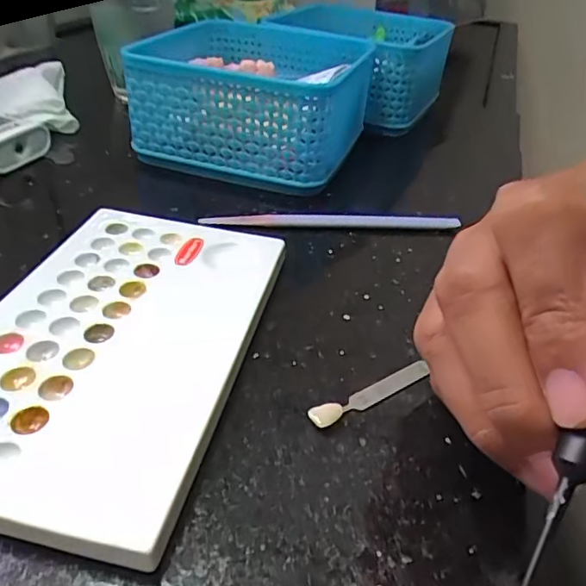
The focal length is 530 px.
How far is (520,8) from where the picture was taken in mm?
898

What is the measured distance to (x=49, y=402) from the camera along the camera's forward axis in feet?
0.542

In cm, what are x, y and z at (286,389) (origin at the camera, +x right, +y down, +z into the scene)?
(-0.2, 3.5, 19.1)

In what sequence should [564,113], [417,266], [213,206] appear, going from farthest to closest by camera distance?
[564,113], [213,206], [417,266]

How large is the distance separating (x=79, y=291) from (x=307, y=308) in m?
0.093

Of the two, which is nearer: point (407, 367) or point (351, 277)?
point (407, 367)

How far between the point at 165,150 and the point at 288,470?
22.8cm

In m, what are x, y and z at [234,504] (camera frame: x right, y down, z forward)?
(-0.017, 0.061, 0.154)

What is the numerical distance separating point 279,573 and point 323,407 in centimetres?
5.5

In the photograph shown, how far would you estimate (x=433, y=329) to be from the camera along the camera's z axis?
138 millimetres

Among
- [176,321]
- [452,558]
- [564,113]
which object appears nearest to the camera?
[452,558]

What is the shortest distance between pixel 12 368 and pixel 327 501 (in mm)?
110

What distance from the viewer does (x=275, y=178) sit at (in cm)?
31.0

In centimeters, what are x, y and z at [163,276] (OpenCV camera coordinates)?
(-5.4, -0.7, 22.2)

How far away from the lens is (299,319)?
222 mm

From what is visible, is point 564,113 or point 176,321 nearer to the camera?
point 176,321

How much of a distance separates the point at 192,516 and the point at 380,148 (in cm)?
32.4

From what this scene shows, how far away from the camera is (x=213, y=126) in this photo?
0.995 feet

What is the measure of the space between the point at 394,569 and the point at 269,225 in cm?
18.0

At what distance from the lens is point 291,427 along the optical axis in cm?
17.7

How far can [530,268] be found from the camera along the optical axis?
4.35 inches

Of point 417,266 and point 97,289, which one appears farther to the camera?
point 417,266

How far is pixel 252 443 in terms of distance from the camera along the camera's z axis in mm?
171
